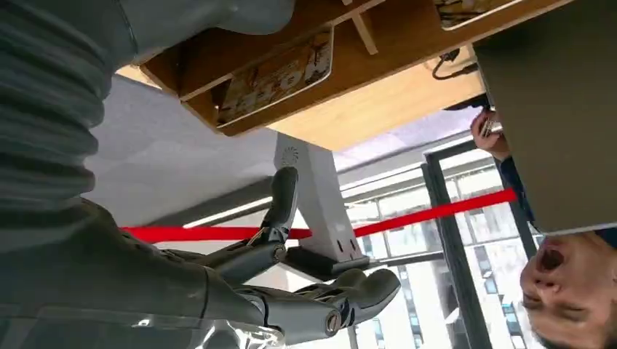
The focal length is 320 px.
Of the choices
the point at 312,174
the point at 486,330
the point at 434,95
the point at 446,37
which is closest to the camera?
the point at 446,37

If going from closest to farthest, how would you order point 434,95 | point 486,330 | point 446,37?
point 446,37
point 434,95
point 486,330

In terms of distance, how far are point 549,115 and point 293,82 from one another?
9.84 inches

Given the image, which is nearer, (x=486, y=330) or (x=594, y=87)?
(x=594, y=87)

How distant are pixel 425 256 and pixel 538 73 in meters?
3.79

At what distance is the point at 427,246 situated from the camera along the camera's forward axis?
3.80 m

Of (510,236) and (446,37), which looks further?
(510,236)

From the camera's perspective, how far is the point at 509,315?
305.0 cm

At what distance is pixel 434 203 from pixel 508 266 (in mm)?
1050

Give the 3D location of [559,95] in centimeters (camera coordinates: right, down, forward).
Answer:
(21.4, -7.0, 26.7)

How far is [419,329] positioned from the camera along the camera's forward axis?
3520mm

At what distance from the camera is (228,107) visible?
0.14 metres

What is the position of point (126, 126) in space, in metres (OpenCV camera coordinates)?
(-1.163, -0.322, 1.982)

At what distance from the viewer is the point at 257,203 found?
3.35 m

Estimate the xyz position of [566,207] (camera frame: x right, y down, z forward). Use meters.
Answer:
(0.181, 0.022, 0.219)

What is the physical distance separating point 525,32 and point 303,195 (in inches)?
45.93

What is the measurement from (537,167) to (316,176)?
1206 mm

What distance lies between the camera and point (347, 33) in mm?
161

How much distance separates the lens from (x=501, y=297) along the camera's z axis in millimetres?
3103

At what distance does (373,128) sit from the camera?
63.0cm

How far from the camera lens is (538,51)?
0.30 metres

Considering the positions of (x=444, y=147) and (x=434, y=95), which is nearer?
(x=434, y=95)

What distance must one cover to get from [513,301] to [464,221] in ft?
2.87
